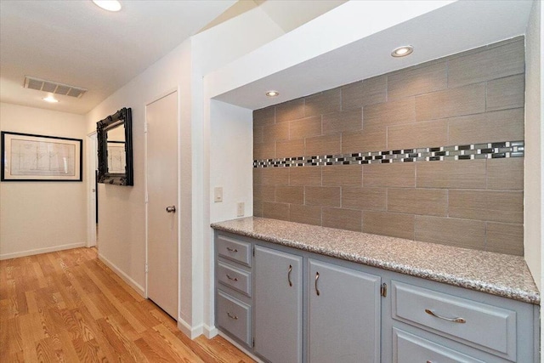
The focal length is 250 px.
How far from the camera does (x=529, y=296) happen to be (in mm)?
842

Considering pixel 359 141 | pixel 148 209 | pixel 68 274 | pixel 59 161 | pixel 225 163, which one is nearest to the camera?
pixel 359 141

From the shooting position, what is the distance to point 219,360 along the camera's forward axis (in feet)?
5.95

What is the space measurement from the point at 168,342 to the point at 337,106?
2.24 meters

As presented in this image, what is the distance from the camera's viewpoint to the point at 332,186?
75.2 inches

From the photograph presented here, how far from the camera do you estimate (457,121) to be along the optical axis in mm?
1381

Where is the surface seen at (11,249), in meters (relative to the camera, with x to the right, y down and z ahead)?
(-4.07, 1.06, 3.96)

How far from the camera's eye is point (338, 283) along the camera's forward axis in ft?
4.44

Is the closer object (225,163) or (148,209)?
(225,163)

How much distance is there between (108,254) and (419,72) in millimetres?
4196

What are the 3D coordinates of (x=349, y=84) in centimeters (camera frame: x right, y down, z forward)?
(55, -69, 180)

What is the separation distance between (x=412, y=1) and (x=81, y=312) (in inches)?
135

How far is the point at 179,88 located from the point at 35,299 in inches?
107

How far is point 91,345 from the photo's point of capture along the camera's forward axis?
6.42 feet

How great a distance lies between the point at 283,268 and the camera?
1.60 meters

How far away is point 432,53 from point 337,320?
5.00 feet

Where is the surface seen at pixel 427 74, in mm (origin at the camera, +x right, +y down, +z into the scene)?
(901, -622, 1473)

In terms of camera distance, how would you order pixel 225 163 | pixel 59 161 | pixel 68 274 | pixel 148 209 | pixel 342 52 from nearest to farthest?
pixel 342 52, pixel 225 163, pixel 148 209, pixel 68 274, pixel 59 161

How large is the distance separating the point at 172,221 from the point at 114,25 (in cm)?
159

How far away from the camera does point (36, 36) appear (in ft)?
6.66

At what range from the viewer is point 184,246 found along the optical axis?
215 centimetres

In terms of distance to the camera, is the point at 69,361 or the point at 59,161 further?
the point at 59,161
